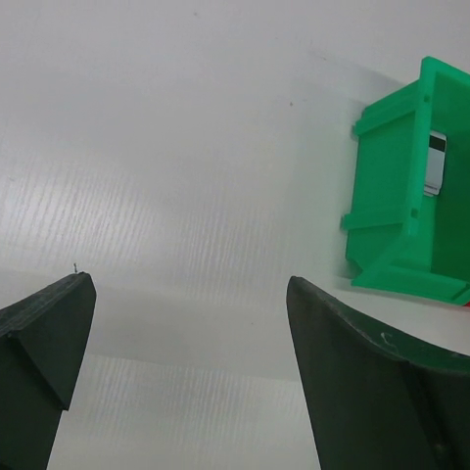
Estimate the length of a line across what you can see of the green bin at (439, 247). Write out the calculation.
Actual size: about 19.5 cm
Edges: (426, 58), (426, 297)
Size in the image = 297 - 58 = 239 px
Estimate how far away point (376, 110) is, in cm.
34.0
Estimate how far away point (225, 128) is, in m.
0.320
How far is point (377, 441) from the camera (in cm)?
7.1
